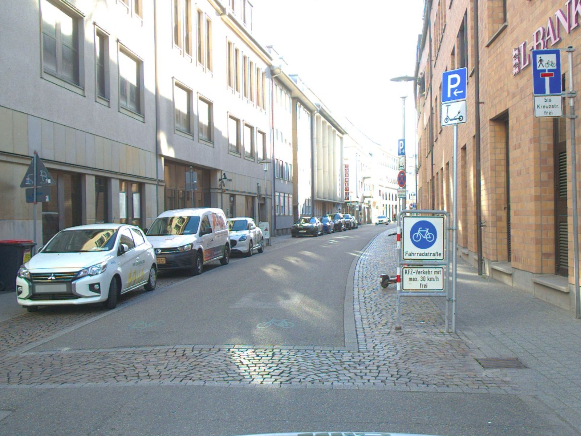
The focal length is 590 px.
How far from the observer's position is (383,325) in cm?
852

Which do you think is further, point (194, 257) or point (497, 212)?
point (194, 257)

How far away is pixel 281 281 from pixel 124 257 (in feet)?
12.5

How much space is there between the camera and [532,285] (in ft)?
35.6

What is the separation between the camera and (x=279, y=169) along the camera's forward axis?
1774 inches

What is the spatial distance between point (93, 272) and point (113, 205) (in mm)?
8888

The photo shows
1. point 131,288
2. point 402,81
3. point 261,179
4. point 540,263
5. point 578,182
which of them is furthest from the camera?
point 261,179

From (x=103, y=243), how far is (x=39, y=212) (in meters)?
2.25

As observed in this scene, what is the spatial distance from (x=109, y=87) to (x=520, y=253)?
1365 centimetres

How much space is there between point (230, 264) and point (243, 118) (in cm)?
1854

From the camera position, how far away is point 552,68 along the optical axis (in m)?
10.3

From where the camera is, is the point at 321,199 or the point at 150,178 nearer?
the point at 150,178

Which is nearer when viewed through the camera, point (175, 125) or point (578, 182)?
point (578, 182)

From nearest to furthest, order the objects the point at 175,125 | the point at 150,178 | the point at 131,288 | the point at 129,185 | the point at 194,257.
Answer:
the point at 131,288
the point at 194,257
the point at 129,185
the point at 150,178
the point at 175,125

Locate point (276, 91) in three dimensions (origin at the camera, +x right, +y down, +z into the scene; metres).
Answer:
(-1.11, -9.27, 44.97)

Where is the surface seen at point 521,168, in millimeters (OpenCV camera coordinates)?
(4533, -937, 11352)

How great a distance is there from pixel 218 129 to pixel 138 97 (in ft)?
30.8

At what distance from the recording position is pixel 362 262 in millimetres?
19011

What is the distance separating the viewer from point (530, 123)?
10741mm

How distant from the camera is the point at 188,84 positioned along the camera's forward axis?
1053 inches

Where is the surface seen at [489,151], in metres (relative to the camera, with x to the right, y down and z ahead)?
(4.74, -1.51, 13.79)

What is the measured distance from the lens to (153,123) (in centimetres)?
2303

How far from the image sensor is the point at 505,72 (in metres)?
12.3
